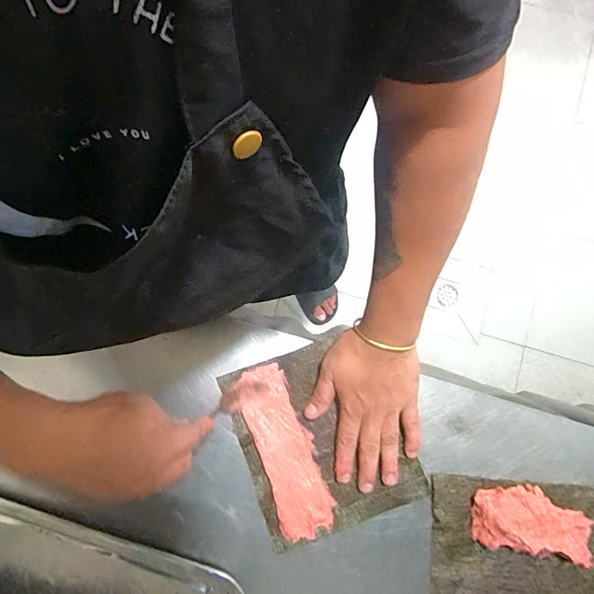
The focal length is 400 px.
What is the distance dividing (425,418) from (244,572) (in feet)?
0.864

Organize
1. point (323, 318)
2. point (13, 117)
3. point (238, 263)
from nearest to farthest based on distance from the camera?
point (13, 117), point (238, 263), point (323, 318)

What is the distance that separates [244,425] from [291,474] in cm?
7.4

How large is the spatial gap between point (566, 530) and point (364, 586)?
0.223 metres

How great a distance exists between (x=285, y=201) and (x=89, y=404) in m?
0.249

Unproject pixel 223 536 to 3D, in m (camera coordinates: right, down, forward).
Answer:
(-0.083, 0.266, 0.455)

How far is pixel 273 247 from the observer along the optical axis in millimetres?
277

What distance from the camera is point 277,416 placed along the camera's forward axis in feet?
1.508

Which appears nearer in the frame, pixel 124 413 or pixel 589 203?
pixel 124 413

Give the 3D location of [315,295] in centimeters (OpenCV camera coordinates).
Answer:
(5.7, -0.8, 126.1)

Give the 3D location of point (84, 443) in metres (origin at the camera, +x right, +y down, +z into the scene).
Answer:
(-0.172, 0.118, 0.323)

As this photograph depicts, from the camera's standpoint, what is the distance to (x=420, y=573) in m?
0.457

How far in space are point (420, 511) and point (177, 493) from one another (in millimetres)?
273

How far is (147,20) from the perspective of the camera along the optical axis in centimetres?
12.9

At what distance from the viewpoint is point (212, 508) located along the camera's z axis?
1.501 ft

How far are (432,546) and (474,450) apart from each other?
0.373ft

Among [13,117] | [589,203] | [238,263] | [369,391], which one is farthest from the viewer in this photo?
[589,203]

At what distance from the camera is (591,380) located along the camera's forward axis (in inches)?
50.07

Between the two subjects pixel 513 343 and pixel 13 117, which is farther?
pixel 513 343

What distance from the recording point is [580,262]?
1336 mm

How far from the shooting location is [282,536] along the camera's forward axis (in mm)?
451

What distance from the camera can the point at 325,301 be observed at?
1258 millimetres

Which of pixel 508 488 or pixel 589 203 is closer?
pixel 508 488
